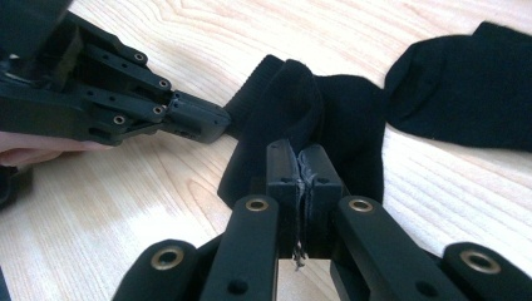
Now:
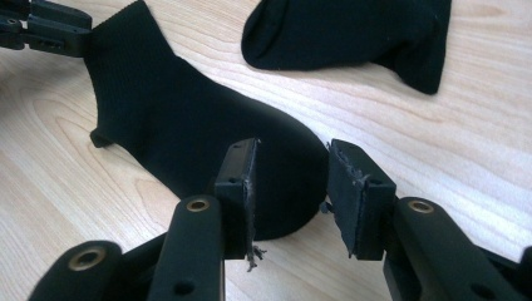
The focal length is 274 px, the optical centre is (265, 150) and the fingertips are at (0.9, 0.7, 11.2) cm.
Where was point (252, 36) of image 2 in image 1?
[399, 92]
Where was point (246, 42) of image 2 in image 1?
[389, 97]
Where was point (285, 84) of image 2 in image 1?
[437, 157]
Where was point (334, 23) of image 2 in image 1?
[509, 94]
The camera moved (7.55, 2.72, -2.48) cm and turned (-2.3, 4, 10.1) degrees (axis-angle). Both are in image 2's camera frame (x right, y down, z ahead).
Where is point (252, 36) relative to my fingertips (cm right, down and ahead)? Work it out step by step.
In image 1: (399, 92)
Lens distortion: small
With the camera's turn undone = (399, 92) rotated by (2.3, -4, -10.1) degrees = (365, 62)
Shift in x = 365 - 252 = 113 px
Pixels from centre = 365 - 265 = 100 px
Depth = (focal length * move right - pixels from centre * move ahead) / shift = (274 * 7.55 - 100 * (-2.48)) / 113 = (2068.7 - (-248)) / 113 = 2316.7 / 113 = 20.5 cm
Right of the camera = (x - centre x) * depth / focal length = (252 - 265) * 20.5 / 274 = -1.0 cm
Down from the camera = (y - centre y) * depth / focal length = (36 - 150) * 20.5 / 274 = -8.5 cm
Offset = (right, down, depth) - fingertips = (-1.0, -8.5, 20.5) - (0.9, 0.7, 11.2) = (-1.9, -9.2, 9.3) cm
Would the fingertips close on that exact spot? no
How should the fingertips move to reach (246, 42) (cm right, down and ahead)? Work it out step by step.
In image 1: (389, 97)
Lens distortion: small
With the camera's turn undone = (389, 97) rotated by (2.3, -4, -10.1) degrees = (356, 68)
Shift in x = 356 - 246 = 110 px
Pixels from centre = 356 - 265 = 91 px
Depth = (focal length * move right - pixels from centre * move ahead) / shift = (274 * 7.55 - 91 * (-2.48)) / 110 = (2068.7 - (-225.68)) / 110 = 2294.38 / 110 = 20.9 cm
Right of the camera = (x - centre x) * depth / focal length = (246 - 265) * 20.9 / 274 = -1.4 cm
Down from the camera = (y - centre y) * depth / focal length = (42 - 150) * 20.9 / 274 = -8.2 cm
Offset = (right, down, depth) - fingertips = (-1.4, -8.2, 20.9) - (0.9, 0.7, 11.2) = (-2.3, -8.9, 9.7) cm
Would the fingertips close on that exact spot? no
